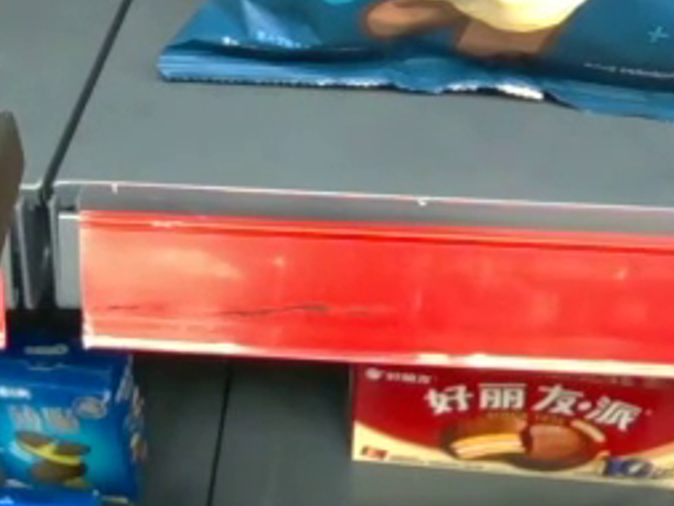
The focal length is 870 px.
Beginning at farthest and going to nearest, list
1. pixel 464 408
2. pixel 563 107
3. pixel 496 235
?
pixel 464 408, pixel 563 107, pixel 496 235

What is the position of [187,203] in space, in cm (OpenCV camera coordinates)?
(-4.4, -1.5, 25.4)

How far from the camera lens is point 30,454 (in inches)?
22.78

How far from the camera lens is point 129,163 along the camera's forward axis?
0.259m

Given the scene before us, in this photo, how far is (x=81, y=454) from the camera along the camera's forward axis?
57.9 cm

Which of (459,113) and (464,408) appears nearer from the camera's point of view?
(459,113)

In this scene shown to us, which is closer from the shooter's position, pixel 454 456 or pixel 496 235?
pixel 496 235

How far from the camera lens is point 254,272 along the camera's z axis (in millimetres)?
247

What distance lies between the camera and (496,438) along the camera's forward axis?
24.68 inches

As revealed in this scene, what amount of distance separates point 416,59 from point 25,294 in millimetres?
145

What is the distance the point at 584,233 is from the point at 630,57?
0.227 feet

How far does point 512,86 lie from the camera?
0.943 ft

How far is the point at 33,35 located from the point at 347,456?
0.426m

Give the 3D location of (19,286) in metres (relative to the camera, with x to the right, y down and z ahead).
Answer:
(-0.095, 0.010, 0.258)

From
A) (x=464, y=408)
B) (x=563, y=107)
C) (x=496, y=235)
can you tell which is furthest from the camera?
(x=464, y=408)

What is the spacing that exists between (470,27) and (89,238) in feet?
0.434

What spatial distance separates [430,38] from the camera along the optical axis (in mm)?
277

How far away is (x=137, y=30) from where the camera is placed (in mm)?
312

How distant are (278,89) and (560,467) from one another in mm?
444

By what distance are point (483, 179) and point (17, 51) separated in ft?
0.556

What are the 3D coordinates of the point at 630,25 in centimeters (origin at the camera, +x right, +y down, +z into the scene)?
(9.0, -7.1, 26.8)

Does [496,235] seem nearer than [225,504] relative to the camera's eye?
Yes

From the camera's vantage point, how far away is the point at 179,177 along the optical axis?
0.254 metres
